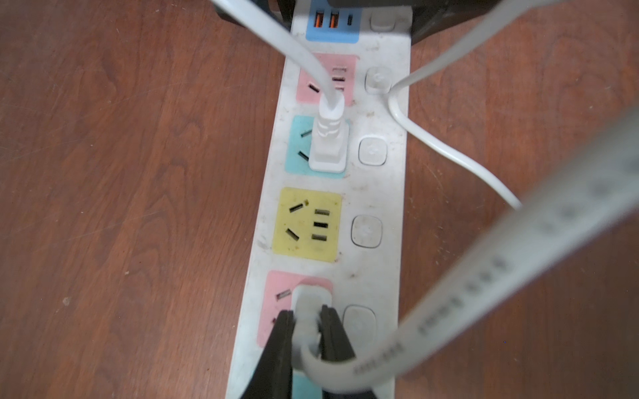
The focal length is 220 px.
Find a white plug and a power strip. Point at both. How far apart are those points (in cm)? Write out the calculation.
White plug: pixel (329, 136), depth: about 11.2 cm
Power strip: pixel (327, 238), depth: about 11.7 cm
Gap in the image plane: about 4.9 cm
Depth gap = 11.7 - 11.2 = 0.5 cm
Distance = sqrt(gap in the image plane^2 + depth gap^2) = sqrt(4.9^2 + 0.5^2) = 4.9 cm
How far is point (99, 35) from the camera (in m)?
0.20
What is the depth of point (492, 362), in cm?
12.4
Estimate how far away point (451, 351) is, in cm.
12.7
